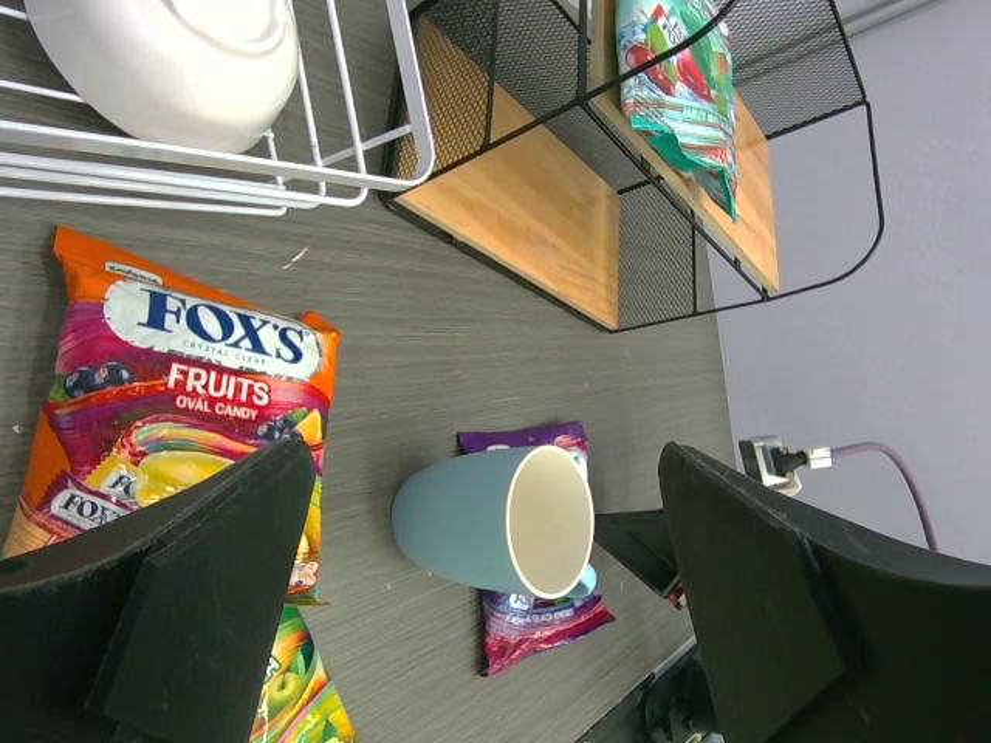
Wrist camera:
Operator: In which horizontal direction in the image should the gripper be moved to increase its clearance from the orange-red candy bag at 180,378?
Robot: right
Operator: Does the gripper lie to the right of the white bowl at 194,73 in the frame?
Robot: yes
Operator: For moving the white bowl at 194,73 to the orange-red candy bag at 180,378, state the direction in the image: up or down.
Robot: down
